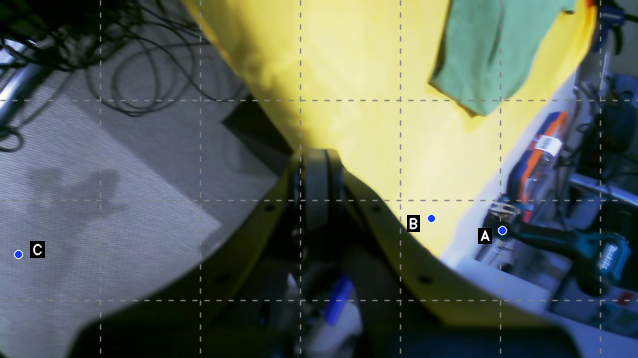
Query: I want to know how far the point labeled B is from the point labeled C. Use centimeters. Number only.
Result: 93.9
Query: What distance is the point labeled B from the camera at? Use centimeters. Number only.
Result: 36.9
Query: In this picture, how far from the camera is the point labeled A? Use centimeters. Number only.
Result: 52.3
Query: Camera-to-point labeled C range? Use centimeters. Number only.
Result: 65.2
